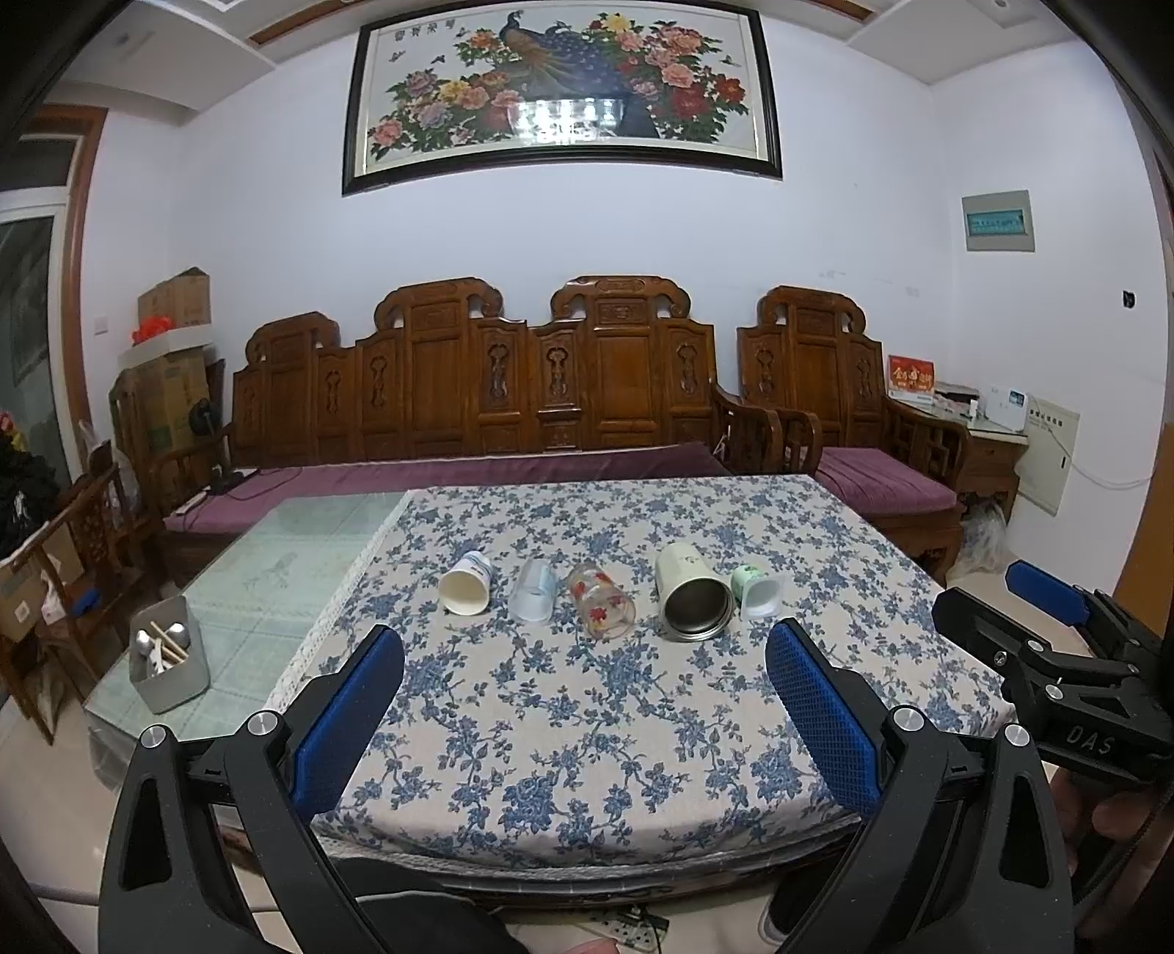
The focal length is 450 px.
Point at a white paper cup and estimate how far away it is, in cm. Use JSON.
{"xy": [462, 588], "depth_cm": 58.2}
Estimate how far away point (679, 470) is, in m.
1.415
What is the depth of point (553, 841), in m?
0.301
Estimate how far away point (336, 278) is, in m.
1.498
